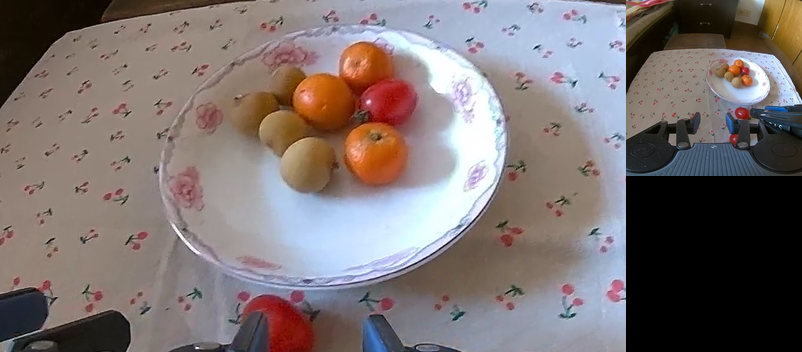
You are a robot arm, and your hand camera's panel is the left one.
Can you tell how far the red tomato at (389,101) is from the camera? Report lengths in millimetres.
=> approximately 250mm
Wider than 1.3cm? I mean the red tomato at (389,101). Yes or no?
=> yes
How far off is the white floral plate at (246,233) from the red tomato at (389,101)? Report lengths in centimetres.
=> approximately 10.5cm
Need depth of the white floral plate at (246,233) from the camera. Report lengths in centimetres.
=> approximately 24.2cm
